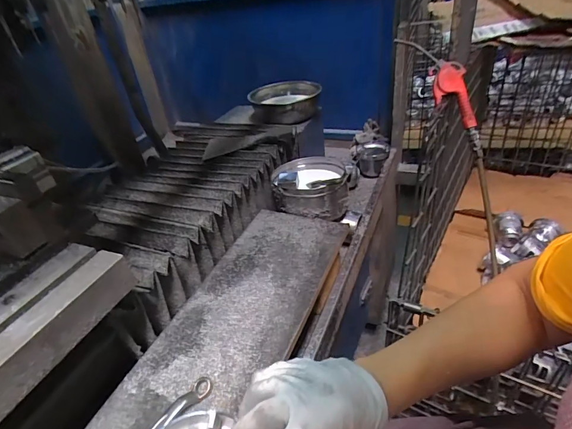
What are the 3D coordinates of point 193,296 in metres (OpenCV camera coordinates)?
(-0.145, 0.129, 0.564)

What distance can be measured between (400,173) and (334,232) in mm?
487

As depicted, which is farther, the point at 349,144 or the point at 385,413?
the point at 349,144

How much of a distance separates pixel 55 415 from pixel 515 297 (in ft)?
1.680

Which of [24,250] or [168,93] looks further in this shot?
[168,93]

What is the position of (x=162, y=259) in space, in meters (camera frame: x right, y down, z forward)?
(-0.174, 0.063, 0.508)

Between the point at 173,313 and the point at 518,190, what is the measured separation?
4.051 ft

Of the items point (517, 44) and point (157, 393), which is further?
point (517, 44)

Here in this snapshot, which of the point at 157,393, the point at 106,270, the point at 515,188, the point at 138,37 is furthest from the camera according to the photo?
the point at 515,188

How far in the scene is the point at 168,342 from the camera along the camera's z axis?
496 mm

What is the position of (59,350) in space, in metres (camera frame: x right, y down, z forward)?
(-0.217, 0.130, 0.345)

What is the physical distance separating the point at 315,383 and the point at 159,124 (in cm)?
127.7

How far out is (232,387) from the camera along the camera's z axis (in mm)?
434

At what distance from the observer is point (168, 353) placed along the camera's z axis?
48.0 centimetres

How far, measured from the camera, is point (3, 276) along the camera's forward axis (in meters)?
0.373

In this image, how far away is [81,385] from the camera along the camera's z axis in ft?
1.413

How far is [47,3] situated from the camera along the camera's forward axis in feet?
2.506

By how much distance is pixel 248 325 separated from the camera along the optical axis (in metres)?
0.504

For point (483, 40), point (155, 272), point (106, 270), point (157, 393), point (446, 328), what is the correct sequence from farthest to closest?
point (483, 40), point (155, 272), point (157, 393), point (106, 270), point (446, 328)

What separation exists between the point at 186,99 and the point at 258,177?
33.01 inches

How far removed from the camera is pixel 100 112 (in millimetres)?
949

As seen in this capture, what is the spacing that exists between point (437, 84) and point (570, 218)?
0.877 meters

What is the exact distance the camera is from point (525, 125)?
139.4 cm
